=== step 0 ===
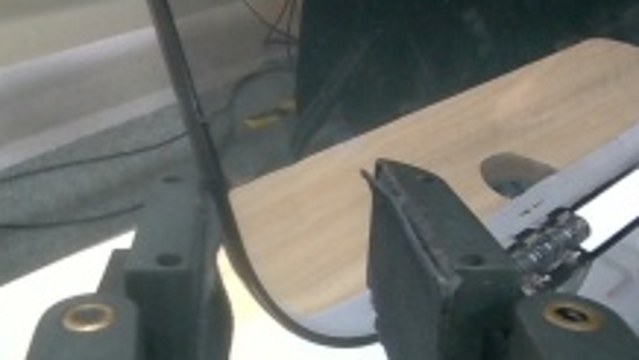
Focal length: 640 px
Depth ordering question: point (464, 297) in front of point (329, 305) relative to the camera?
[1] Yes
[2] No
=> 1
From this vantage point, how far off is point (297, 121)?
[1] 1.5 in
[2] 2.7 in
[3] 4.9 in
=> 3
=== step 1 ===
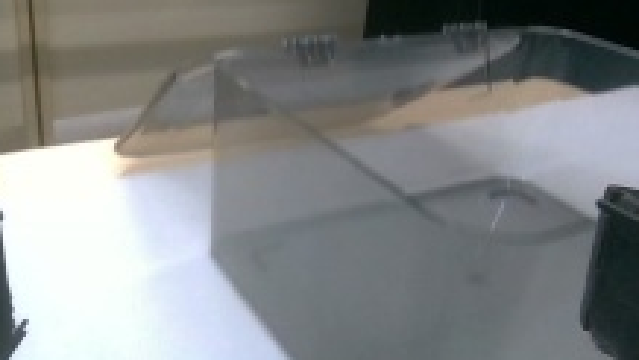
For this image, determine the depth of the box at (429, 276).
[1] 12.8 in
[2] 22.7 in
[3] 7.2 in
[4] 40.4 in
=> 3
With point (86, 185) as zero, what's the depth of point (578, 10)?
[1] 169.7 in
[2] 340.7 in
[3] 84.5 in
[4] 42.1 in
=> 4
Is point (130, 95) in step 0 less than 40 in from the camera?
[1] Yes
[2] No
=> 2
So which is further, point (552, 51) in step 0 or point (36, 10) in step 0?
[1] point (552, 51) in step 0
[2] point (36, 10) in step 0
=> 2
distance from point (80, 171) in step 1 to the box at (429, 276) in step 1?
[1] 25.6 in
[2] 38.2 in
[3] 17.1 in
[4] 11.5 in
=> 4
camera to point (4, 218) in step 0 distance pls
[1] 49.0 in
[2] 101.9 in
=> 1
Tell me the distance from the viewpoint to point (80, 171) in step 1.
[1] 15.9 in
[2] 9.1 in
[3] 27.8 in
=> 1
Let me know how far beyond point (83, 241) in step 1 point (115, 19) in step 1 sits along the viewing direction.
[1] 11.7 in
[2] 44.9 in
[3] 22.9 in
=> 2
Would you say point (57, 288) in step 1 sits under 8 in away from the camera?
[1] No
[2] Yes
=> 1
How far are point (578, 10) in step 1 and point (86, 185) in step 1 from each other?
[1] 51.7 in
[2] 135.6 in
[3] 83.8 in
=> 1
